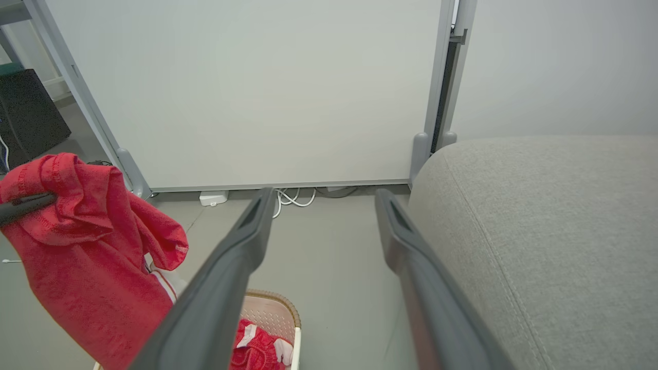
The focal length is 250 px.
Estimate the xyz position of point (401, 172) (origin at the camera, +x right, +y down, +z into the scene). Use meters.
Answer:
(0.243, -0.034, 0.811)

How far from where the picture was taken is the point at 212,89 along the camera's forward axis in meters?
0.683

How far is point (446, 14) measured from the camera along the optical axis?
555 mm

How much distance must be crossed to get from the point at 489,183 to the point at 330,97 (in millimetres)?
467

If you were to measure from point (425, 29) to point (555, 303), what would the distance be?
59.7 cm

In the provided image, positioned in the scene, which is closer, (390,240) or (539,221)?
(390,240)

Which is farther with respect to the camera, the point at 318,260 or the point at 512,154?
the point at 318,260

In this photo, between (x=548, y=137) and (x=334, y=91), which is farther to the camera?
(x=334, y=91)

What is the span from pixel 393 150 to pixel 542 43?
1.433 feet

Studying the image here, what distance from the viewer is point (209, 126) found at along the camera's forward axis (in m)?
0.750

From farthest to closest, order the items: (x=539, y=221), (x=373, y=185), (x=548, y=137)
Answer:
(x=373, y=185), (x=548, y=137), (x=539, y=221)

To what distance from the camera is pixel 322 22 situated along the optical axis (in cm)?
57.8

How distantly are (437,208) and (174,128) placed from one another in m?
0.767

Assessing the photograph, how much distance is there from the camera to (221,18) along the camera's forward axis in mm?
585

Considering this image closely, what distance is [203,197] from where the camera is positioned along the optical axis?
912 millimetres

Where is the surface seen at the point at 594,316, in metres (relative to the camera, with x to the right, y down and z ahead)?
(0.210, 0.104, 0.181)

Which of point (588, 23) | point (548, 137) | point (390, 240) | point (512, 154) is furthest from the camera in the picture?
point (588, 23)

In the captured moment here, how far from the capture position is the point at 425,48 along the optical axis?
0.598 m

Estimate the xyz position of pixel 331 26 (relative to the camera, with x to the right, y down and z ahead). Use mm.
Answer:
(13, -370, 583)

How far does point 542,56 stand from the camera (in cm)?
58.1

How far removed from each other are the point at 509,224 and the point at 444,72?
50.2 cm

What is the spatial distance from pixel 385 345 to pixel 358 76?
0.623 metres

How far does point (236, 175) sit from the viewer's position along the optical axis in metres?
0.851
